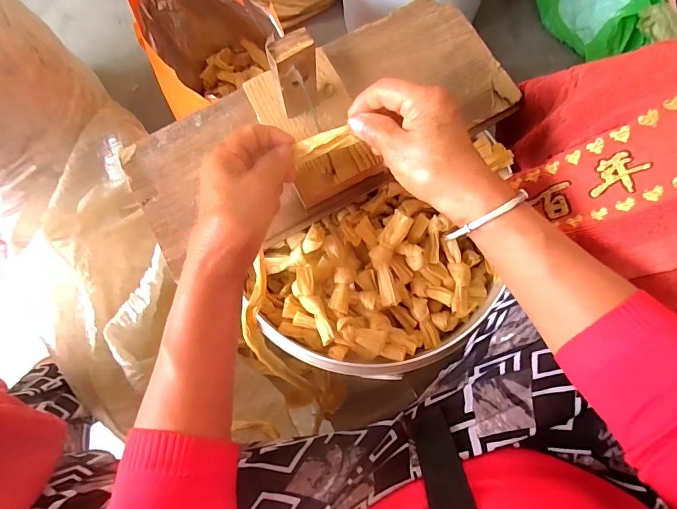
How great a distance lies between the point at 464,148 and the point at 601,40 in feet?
1.839

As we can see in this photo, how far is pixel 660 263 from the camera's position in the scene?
28.9 cm

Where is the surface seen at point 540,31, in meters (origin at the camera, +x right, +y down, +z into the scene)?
(0.390, -0.429, 0.797)

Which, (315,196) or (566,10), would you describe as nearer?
(315,196)

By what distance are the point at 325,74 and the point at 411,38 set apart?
10.5cm

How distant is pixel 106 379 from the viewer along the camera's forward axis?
19.41 inches

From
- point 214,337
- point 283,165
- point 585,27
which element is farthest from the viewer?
point 585,27

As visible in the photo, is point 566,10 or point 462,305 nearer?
point 462,305

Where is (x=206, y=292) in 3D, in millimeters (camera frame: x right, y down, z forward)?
(-92, 27, 287)

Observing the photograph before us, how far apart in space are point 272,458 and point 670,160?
0.389 m

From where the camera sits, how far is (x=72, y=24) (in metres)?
0.869

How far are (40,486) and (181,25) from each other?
0.628 meters

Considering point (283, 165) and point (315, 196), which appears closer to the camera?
point (283, 165)

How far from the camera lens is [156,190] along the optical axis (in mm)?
417

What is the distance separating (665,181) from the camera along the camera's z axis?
0.917 feet

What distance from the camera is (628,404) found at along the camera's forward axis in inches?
10.23

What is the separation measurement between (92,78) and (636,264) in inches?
31.02

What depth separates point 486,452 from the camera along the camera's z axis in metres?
0.322

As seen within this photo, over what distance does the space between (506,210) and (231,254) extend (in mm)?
194

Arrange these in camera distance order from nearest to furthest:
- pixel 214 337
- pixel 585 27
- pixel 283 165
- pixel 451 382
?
pixel 214 337
pixel 283 165
pixel 451 382
pixel 585 27

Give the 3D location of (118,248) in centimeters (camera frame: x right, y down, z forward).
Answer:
(-28.8, -0.7, 54.1)

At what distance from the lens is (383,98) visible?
32.0cm

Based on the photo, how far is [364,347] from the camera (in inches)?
15.54
